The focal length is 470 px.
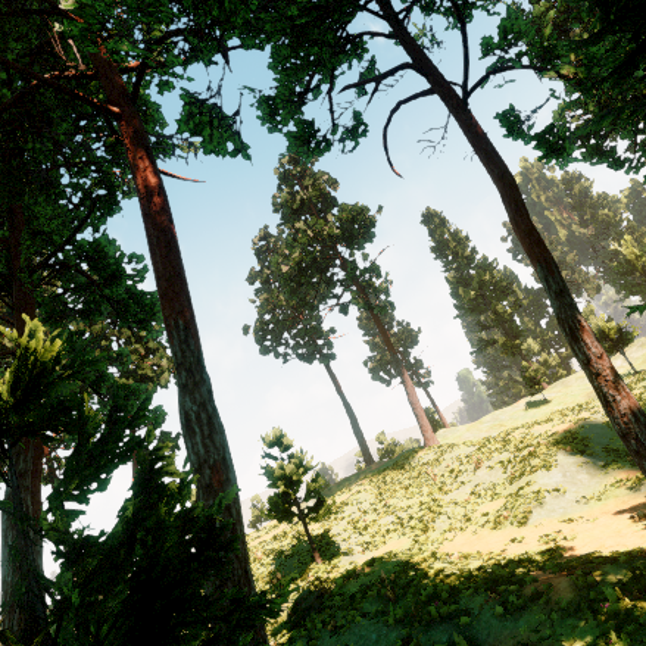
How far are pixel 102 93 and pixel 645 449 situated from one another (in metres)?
16.9

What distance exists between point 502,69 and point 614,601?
1126 centimetres

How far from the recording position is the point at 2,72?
36.0 feet

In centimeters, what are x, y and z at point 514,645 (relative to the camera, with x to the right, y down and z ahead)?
(389, 646, 1021)

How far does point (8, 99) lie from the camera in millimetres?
10292

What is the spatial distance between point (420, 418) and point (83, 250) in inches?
1100

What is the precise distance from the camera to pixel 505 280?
5215 cm

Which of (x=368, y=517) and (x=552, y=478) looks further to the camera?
(x=368, y=517)

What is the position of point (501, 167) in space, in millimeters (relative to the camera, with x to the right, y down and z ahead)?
(3963, -3502, 10092)

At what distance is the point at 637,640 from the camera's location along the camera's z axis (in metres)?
8.19

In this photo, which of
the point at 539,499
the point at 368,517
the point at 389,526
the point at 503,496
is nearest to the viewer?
the point at 539,499

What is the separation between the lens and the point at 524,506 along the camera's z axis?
19601 mm

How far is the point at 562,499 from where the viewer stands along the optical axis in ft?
62.6

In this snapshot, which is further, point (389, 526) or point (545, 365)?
point (545, 365)

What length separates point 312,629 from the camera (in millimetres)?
14805

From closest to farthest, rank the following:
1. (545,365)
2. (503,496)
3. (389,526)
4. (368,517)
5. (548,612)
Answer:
(548,612), (503,496), (389,526), (368,517), (545,365)

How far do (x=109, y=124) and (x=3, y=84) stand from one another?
111 inches

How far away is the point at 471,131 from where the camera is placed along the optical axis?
410 inches

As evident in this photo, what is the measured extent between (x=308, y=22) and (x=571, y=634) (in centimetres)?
1269

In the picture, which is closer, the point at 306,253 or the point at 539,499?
the point at 539,499

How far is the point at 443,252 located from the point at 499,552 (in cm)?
4426

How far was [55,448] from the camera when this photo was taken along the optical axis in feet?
114

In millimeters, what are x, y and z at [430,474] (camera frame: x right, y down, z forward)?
(6565, 9022, 29618)
